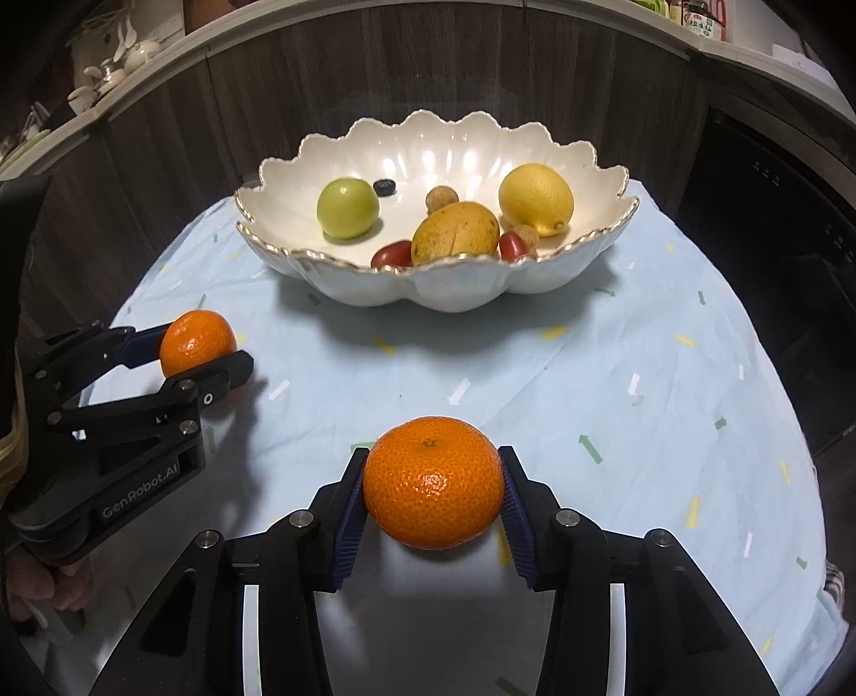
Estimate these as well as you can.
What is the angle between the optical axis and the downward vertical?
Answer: 39°
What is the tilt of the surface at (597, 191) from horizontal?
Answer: 57°
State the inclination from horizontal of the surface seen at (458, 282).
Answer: 68°
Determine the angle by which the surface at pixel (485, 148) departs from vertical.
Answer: 41°
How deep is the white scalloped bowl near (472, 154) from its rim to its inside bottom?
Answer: 6.0 cm
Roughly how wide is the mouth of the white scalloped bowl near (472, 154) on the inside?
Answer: 27.4 cm
